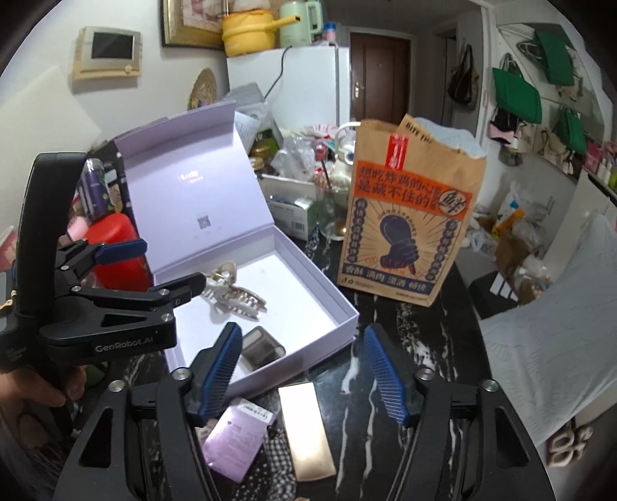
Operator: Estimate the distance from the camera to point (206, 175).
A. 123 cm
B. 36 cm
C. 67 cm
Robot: B
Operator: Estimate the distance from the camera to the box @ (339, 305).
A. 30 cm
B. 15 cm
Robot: A
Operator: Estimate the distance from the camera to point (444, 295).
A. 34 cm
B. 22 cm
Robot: A
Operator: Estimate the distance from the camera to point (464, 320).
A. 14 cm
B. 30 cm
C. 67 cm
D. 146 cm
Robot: B
